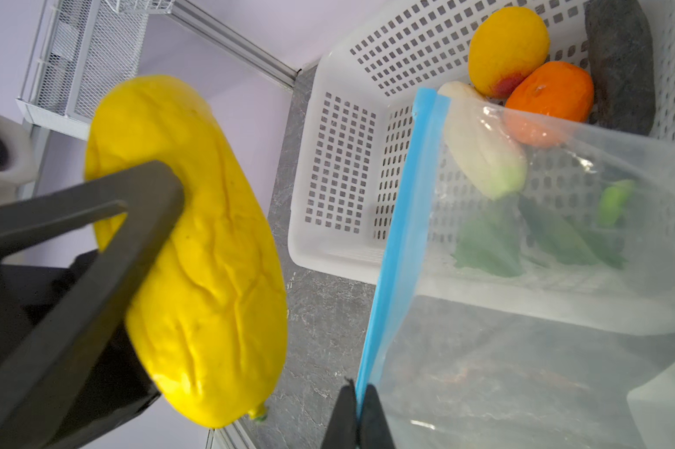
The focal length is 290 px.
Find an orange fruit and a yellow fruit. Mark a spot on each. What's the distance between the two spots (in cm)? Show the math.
Orange fruit: pixel (556, 91), depth ≈ 21.6 cm
Yellow fruit: pixel (208, 311), depth ≈ 8.7 cm
Offset in the image plane ≈ 22.6 cm
Depth offset = 21.6 - 8.7 = 12.9 cm
Distance = √(offset in the image plane² + depth offset²) = √(22.6² + 12.9²) = 26.0 cm
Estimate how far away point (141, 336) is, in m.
0.088
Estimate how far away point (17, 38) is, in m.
0.452
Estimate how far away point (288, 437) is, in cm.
46.7
